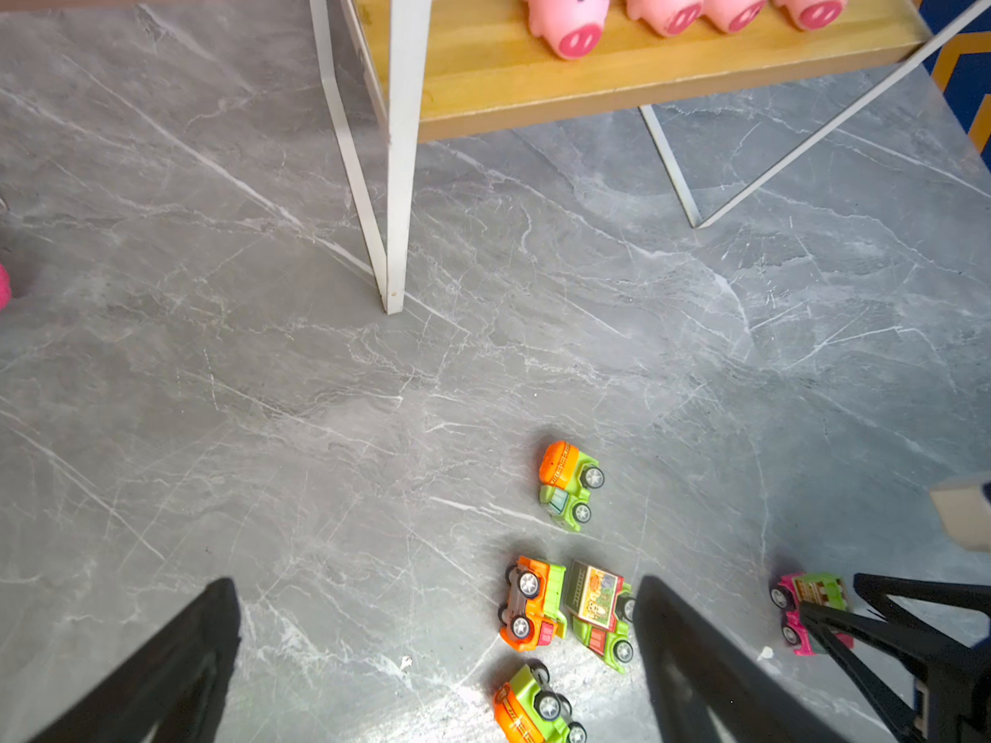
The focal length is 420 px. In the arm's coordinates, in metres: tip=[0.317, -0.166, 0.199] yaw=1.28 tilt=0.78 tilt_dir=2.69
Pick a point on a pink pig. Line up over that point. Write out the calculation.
Pink pig: pixel (571, 34)
Where the gripper would land: (396, 537)
Error right in the image ≈ 0.053 m
Error up in the image ≈ 0.183 m
Image right, in the arm's axes = (cos(yaw), sin(yaw)) = (cos(1.28), sin(1.28)) = (0.287, 0.958)
Image up, in the arm's axes = (-sin(yaw), cos(yaw)) = (-0.958, 0.287)
Move = error right × image right + error up × image up = 0.053 × (0.287, 0.958) + 0.183 × (-0.958, 0.287) = (-0.160, 0.103) m
Goal = tip + move = (0.317, -0.166) + (-0.160, 0.103) = (0.157, -0.063) m
Distance to move = √((-0.160)² + 0.103²) = 0.190 m
Lined up before the move (within 0.02 m)? 0.190 ≥ 0.02, so no
